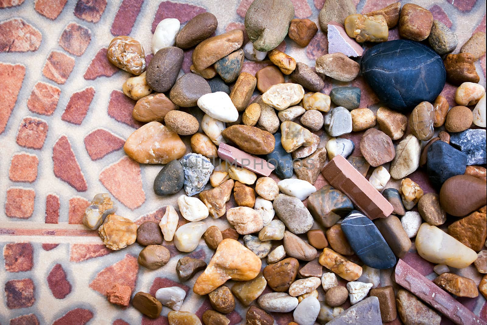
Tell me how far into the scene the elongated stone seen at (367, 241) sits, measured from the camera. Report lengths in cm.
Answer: approx. 34.3 centimetres
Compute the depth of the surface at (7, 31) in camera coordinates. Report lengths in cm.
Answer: approx. 35.3 centimetres
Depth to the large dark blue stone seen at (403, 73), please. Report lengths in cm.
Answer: approx. 34.8 centimetres
